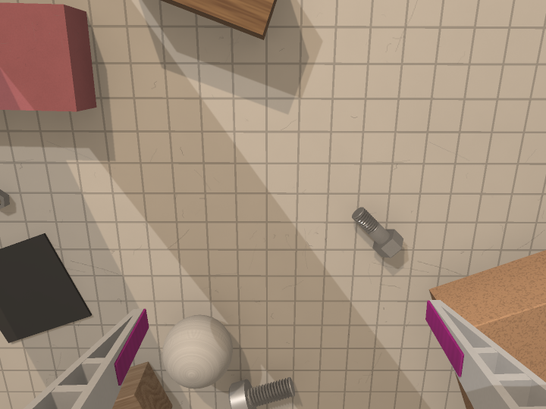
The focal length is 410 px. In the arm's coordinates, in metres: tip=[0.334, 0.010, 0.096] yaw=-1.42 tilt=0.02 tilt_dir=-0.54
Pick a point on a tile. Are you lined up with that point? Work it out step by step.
Tile: at (36, 290)
Spot straight below the gripper: (278, 185)
Error right in the image ≈ -0.197 m
Error up in the image ≈ -0.078 m
Image right, in the arm's axes = (cos(yaw), sin(yaw)) = (cos(-1.42), sin(-1.42)) = (0.150, -0.989)
Image up, in the arm's axes = (-sin(yaw), cos(yaw)) = (0.989, 0.150)
Move = error right × image right + error up × image up = -0.197 × (0.150, -0.989) + (-0.078) × (0.989, 0.150) = (-0.107, 0.183) m
New position = tip + move = (0.334, 0.010) + (-0.107, 0.183) = (0.227, 0.193) m
Distance to move = √((-0.107)² + 0.183²) = 0.212 m
Lined up (within 0.02 m)? 0.212 ≥ 0.02, so no
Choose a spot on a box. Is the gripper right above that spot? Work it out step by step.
Box: at (505, 309)
Spot straight below the gripper: (278, 185)
Error right in the image ≈ 0.151 m
Error up in the image ≈ -0.081 m
Image right, in the arm's axes = (cos(yaw), sin(yaw)) = (cos(-1.42), sin(-1.42)) = (0.150, -0.989)
Image up, in the arm's axes = (-sin(yaw), cos(yaw)) = (0.989, 0.150)
Move = error right × image right + error up × image up = 0.151 × (0.150, -0.989) + (-0.081) × (0.989, 0.150) = (-0.057, -0.161) m
New position = tip + move = (0.334, 0.010) + (-0.057, -0.161) = (0.277, -0.151) m
Distance to move = √((-0.057)² + (-0.161)²) = 0.171 m
Lined up (within 0.02 m)? 0.171 ≥ 0.02, so no
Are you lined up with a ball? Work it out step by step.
Ball: at (197, 351)
Spot straight below the gripper: (278, 185)
Error right in the image ≈ -0.063 m
Error up in the image ≈ -0.107 m
Image right, in the arm's axes = (cos(yaw), sin(yaw)) = (cos(-1.42), sin(-1.42)) = (0.150, -0.989)
Image up, in the arm's axes = (-sin(yaw), cos(yaw)) = (0.989, 0.150)
Move = error right × image right + error up × image up = -0.063 × (0.150, -0.989) + (-0.107) × (0.989, 0.150) = (-0.115, 0.046) m
New position = tip + move = (0.334, 0.010) + (-0.115, 0.046) = (0.219, 0.056) m
Distance to move = √((-0.115)² + 0.046²) = 0.124 m
Lined up (within 0.02 m)? 0.124 ≥ 0.02, so no
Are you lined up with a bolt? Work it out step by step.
Bolt: at (381, 235)
Spot straight below the gripper: (278, 185)
Error right in the image ≈ 0.074 m
Error up in the image ≈ -0.038 m
Image right, in the arm's axes = (cos(yaw), sin(yaw)) = (cos(-1.42), sin(-1.42)) = (0.150, -0.989)
Image up, in the arm's axes = (-sin(yaw), cos(yaw)) = (0.989, 0.150)
Move = error right × image right + error up × image up = 0.074 × (0.150, -0.989) + (-0.038) × (0.989, 0.150) = (-0.026, -0.079) m
New position = tip + move = (0.334, 0.010) + (-0.026, -0.079) = (0.308, -0.069) m
Distance to move = √((-0.026)² + (-0.079)²) = 0.083 m
Lined up (within 0.02 m)? 0.083 ≥ 0.02, so no
